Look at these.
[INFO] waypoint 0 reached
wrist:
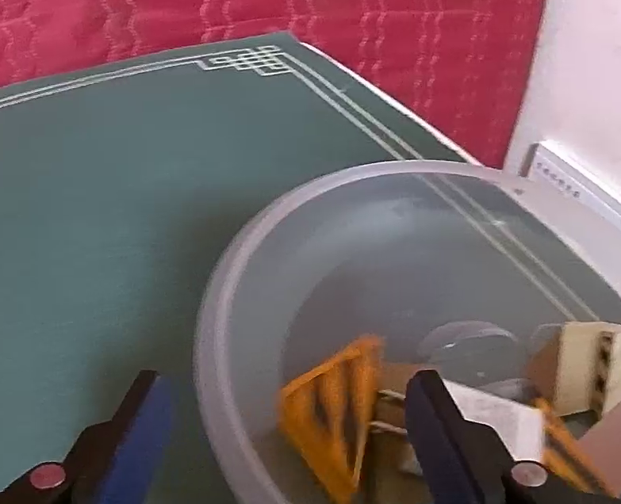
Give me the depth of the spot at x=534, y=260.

Roughly 25.7 centimetres from the viewpoint.

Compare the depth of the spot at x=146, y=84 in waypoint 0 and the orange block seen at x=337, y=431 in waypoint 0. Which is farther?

Farther: the spot at x=146, y=84 in waypoint 0

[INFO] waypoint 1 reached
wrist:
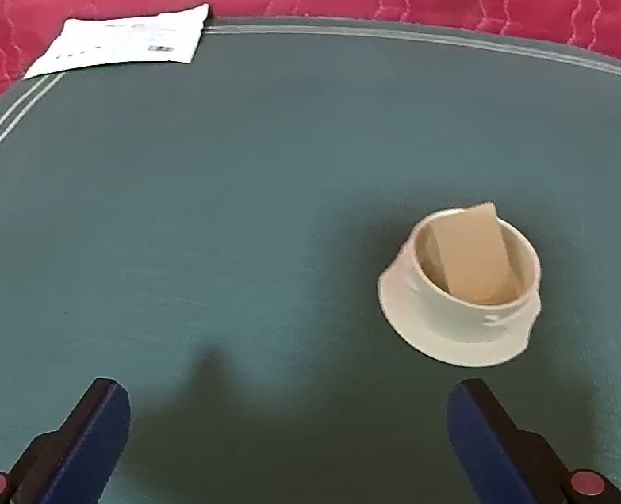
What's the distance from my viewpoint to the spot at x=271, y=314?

Roughly 18.1 centimetres.

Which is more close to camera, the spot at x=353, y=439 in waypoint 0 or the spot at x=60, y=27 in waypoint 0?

That's the spot at x=353, y=439 in waypoint 0.

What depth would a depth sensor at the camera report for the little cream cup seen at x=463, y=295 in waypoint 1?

I'd estimate 16.4 centimetres.

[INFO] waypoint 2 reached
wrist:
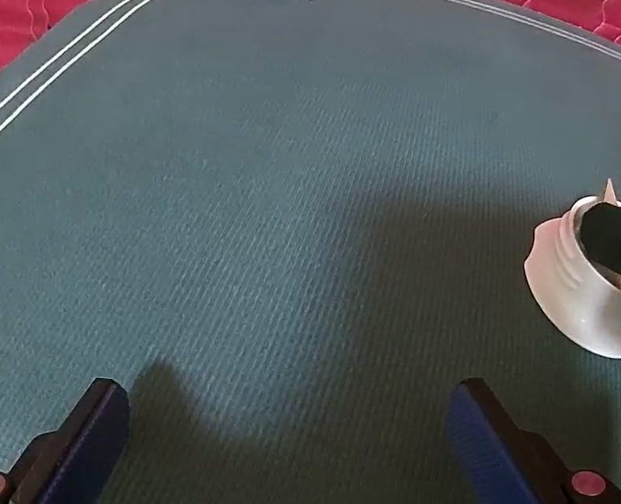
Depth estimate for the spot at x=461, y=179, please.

Approximately 19.9 centimetres.

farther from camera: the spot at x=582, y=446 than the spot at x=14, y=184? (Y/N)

N

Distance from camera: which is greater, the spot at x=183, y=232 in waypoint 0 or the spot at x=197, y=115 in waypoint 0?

The spot at x=197, y=115 in waypoint 0 sits farther back.

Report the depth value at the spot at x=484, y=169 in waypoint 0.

Maybe 25.9 centimetres.

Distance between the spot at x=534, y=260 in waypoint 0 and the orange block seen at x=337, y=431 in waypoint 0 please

The distance is about 17.1 centimetres.

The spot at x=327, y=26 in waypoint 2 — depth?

28.3 centimetres, roughly.

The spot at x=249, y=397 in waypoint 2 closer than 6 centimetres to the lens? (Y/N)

N

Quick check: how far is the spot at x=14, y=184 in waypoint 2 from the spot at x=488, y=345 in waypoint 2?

Best guess: 18.7 centimetres.

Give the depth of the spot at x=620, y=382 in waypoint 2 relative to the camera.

It's roughly 14.0 centimetres from the lens.

